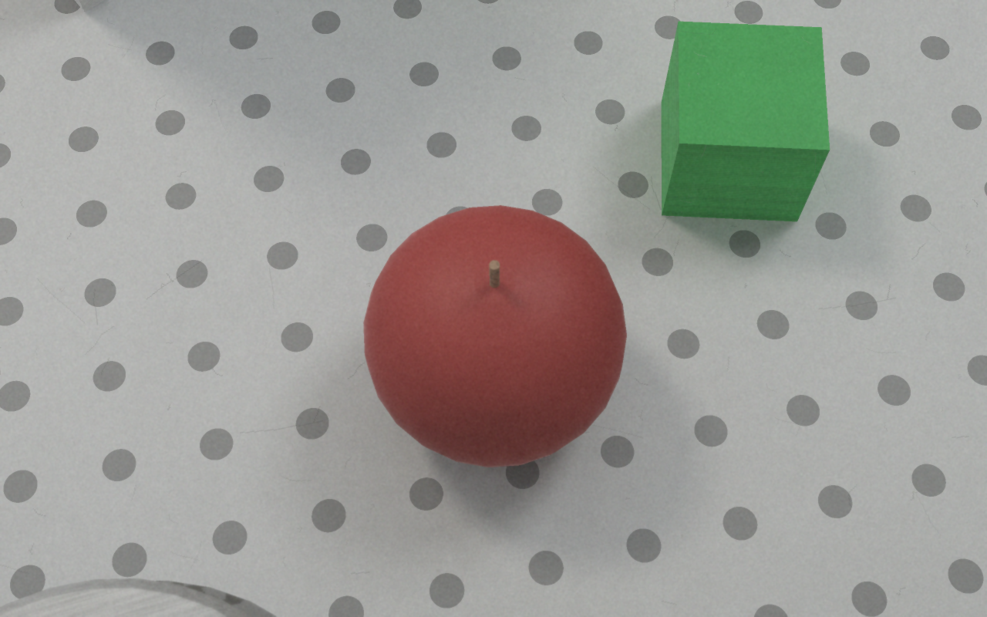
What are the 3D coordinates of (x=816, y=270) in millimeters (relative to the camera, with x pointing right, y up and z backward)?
(98, 12, -381)

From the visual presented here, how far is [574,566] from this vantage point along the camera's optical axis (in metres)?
0.343

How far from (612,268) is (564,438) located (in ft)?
0.252

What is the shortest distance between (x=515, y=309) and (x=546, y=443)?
37 mm

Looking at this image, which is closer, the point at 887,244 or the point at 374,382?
the point at 374,382

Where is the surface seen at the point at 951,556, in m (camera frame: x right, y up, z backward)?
(0.125, -0.068, -0.344)

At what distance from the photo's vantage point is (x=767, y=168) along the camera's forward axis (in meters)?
0.360

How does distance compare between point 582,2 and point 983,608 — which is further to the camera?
point 582,2

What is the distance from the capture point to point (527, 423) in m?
0.311

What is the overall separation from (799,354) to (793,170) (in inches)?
2.12

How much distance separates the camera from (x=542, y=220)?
12.80 inches

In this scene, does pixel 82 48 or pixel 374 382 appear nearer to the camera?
pixel 374 382

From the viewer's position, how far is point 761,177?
0.364 metres

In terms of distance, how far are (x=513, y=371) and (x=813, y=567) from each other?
0.107m

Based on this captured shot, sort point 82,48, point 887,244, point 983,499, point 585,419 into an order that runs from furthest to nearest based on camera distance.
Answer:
point 82,48 → point 887,244 → point 983,499 → point 585,419

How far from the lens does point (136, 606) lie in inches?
7.96

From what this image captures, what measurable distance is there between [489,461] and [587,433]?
1.80 inches

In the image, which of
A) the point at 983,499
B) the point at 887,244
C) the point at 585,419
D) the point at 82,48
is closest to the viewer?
the point at 585,419

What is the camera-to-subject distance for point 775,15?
42.0 centimetres

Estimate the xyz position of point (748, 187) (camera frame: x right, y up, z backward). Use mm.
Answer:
(75, 36, -370)

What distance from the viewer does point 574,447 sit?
35.7cm

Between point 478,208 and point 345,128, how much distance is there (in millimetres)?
91

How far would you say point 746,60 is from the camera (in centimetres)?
36.2
